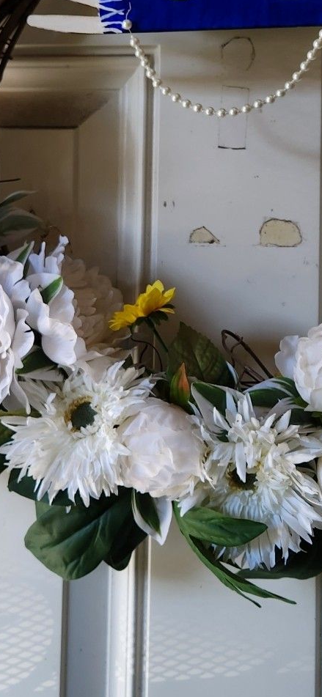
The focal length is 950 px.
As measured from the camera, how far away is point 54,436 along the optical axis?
745 millimetres

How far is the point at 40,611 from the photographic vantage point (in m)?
0.91

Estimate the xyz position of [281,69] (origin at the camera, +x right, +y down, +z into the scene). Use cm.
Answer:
(11, -25, 85)

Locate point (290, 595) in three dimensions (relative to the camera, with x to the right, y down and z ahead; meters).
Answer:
(0.11, 0.22, 0.85)

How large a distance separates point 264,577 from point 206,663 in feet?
0.53

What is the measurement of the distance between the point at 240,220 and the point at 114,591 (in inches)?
14.2

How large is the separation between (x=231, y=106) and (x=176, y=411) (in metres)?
0.30

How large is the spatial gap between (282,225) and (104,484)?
11.4 inches

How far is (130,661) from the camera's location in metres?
0.89

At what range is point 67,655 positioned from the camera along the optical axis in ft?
2.98

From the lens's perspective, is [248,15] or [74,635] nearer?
[248,15]

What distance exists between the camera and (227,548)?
0.75m

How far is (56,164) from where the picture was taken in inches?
35.4

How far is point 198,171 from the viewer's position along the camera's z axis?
34.2 inches

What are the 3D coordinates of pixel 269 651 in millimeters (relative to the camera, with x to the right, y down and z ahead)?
(98, 270, 864)

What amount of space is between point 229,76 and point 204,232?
0.47ft

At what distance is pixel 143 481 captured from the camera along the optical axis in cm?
72

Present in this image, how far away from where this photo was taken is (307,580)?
841mm

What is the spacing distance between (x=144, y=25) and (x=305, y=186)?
20 centimetres

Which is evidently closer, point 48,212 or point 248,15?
point 248,15
